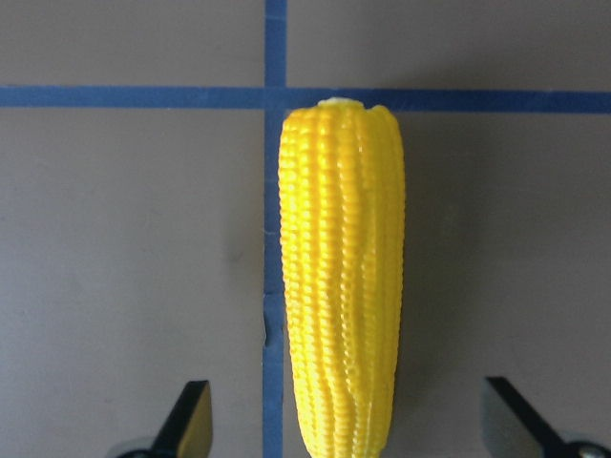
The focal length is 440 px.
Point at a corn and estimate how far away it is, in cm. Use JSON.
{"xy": [340, 171], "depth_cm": 16.1}
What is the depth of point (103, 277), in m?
0.217
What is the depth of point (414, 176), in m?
0.206
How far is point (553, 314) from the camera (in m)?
0.215
